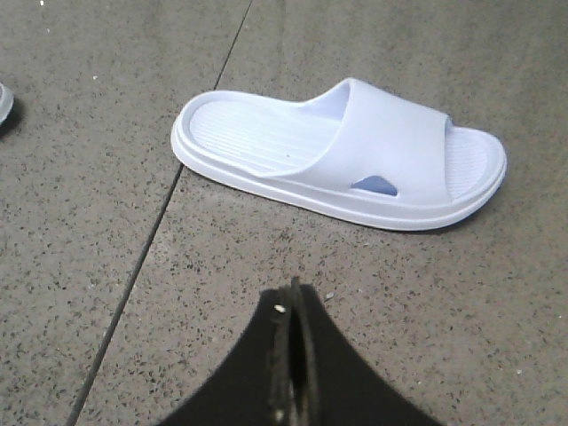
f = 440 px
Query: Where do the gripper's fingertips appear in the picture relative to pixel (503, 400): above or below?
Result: In the picture, the gripper's fingertips are above pixel (503, 400).
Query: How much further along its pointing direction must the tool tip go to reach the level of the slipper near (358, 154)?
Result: The slipper near (358, 154): 17.9 centimeters.
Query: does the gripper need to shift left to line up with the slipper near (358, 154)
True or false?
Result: false
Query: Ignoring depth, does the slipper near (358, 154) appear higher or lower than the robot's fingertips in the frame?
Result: In the frame, the slipper near (358, 154) appears higher than the robot's fingertips.
